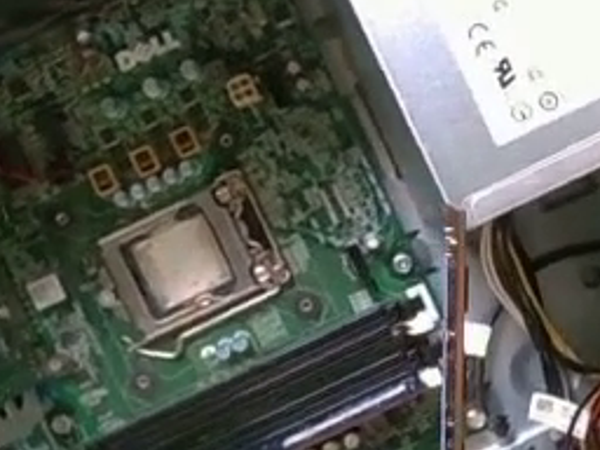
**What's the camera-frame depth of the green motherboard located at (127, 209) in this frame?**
approx. 38.1 cm

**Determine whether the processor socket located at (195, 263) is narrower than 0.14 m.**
yes

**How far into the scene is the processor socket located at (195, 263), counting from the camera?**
approx. 38.0 cm

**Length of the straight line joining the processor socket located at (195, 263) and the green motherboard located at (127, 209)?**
approx. 3.6 cm

